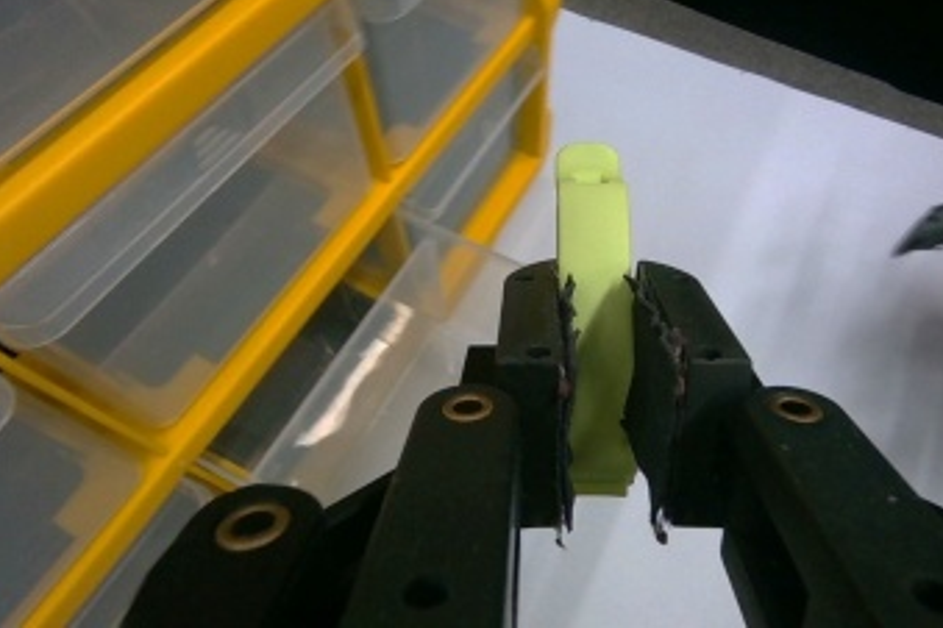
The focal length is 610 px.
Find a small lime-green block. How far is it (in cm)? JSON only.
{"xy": [596, 312], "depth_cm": 9.4}
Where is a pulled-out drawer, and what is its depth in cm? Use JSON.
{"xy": [371, 379], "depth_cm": 26.4}
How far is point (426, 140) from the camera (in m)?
0.251
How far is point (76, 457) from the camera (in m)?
0.154
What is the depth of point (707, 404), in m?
0.075
